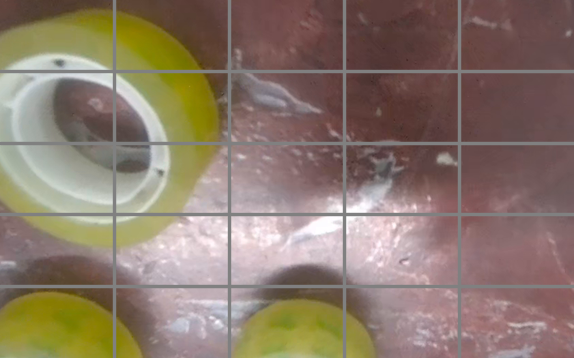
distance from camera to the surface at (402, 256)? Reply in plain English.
About 122 millimeters.
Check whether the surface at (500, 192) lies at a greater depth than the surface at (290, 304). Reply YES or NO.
NO
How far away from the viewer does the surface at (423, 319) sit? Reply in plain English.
It's 129 millimeters away.
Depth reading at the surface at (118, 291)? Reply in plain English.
It's about 140 millimeters away.
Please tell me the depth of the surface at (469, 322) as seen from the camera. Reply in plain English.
The surface at (469, 322) sits about 128 millimeters away.
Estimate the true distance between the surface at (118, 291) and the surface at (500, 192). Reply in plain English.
About 107 millimeters, straight-line.
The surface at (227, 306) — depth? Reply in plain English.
Approximately 137 millimeters.
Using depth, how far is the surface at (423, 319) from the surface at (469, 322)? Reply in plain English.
~13 millimeters
